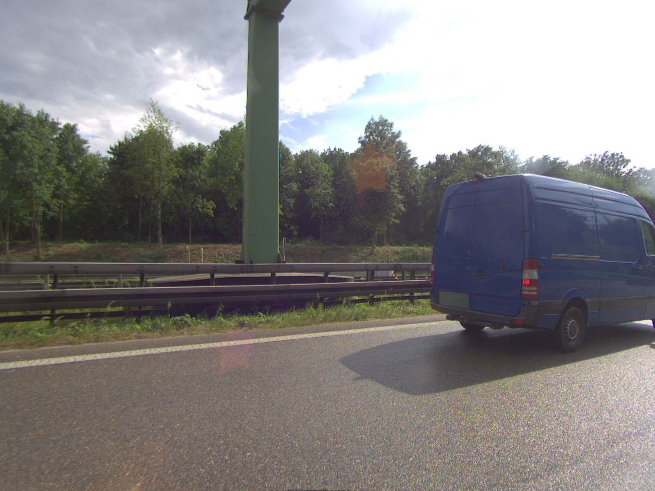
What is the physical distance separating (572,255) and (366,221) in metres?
43.7

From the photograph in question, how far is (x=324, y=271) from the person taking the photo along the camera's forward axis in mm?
9342

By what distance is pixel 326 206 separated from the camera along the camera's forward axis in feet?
192

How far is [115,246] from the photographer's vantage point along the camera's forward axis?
46.7 metres

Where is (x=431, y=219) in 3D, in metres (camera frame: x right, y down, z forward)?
(1.68, -0.41, 6.55)

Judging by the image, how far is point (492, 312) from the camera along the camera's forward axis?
5616 millimetres

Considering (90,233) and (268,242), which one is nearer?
(268,242)

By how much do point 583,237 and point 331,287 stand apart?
4910mm

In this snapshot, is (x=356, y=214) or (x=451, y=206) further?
(x=356, y=214)

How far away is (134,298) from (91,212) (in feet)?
210

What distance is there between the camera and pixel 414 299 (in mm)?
6745

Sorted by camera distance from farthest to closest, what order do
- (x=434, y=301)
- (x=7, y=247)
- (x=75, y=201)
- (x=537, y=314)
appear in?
(x=75, y=201) > (x=7, y=247) > (x=434, y=301) > (x=537, y=314)

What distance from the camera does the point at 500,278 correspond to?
5.56 metres

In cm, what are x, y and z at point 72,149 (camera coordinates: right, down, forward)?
(-3008, -1094, 4715)

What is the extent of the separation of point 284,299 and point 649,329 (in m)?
7.27

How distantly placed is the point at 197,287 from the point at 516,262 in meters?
5.40

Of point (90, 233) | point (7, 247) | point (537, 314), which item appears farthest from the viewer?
point (90, 233)

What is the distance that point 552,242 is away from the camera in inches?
238

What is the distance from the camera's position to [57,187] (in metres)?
46.5

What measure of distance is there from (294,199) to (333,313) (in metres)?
56.2

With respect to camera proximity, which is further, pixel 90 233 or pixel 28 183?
pixel 90 233

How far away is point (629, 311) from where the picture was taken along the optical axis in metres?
7.35

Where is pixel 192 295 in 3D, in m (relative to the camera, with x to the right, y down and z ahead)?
(-2.51, 0.89, 7.40)
